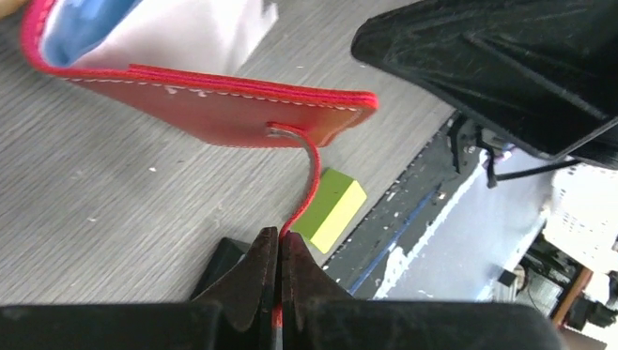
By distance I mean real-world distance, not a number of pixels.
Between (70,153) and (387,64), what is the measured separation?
127 millimetres

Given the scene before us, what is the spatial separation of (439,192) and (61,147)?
14.07 inches

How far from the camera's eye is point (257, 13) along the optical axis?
0.195 m

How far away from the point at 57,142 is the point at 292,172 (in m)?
0.139

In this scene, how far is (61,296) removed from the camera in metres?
0.176

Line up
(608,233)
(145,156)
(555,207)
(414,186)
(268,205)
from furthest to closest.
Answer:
(555,207) → (608,233) → (414,186) → (268,205) → (145,156)

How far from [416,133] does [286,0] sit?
0.625 ft

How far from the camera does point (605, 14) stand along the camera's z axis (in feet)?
0.362

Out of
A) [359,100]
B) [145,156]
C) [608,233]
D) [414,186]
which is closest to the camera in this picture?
[359,100]

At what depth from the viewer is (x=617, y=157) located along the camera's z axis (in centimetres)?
36.2

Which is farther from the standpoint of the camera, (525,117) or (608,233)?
(608,233)

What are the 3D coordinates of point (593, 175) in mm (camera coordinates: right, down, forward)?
(473, 0, 701)

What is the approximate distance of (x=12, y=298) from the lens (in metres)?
0.161

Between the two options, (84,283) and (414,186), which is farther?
(414,186)

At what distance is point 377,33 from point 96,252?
0.154 meters

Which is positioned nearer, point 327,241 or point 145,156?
point 145,156

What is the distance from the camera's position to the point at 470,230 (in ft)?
1.818

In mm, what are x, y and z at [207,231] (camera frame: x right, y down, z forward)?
(-58, 32, 226)

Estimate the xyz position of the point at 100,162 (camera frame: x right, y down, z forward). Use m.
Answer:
(-0.089, -0.005, 0.168)

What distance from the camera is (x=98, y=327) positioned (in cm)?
3.1

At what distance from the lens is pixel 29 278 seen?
16.3 cm

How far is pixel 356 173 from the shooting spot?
312 millimetres

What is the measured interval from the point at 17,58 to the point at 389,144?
25.8 cm
